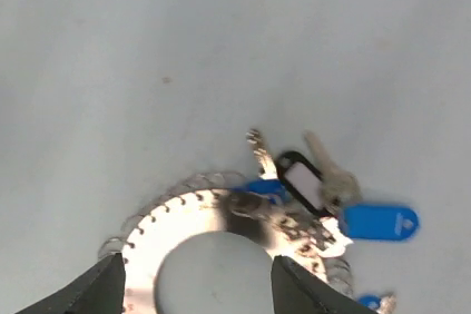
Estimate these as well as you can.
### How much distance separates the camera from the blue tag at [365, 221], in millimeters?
265 millimeters.

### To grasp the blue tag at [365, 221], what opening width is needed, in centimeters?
2 centimeters wide.

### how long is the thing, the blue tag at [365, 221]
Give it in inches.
I make the blue tag at [365, 221] about 2 inches.

